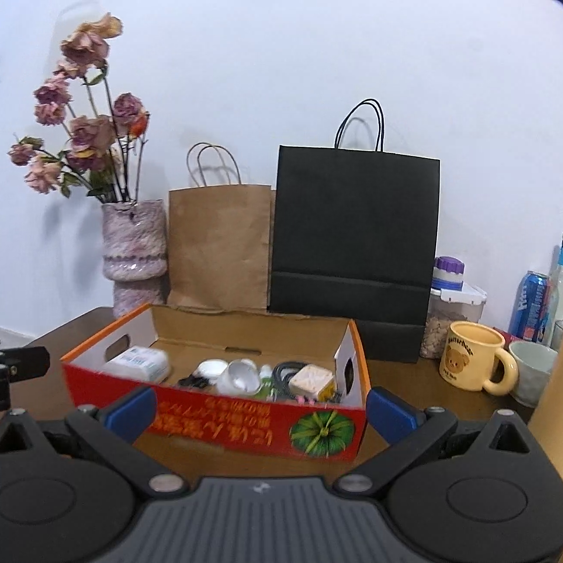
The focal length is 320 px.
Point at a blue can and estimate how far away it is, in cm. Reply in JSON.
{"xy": [532, 305], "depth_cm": 46.9}
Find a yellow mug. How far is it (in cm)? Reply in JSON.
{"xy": [474, 357], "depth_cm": 38.7}
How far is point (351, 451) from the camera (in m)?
0.279
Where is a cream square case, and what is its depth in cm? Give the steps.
Position in the image: (312, 376)
Edges: (294, 375), (335, 392)
Size in pixels = sqrt((335 - 294)**2 + (392 - 375)**2) = 44 px
True size ~ 5.3 cm
Distance from the camera = focal length * true size / size in pixels = 320 * 5.3 / 44 = 38.5 cm
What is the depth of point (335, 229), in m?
0.469
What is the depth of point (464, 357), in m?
0.397
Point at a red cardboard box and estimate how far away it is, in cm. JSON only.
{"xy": [218, 426], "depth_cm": 29.3}
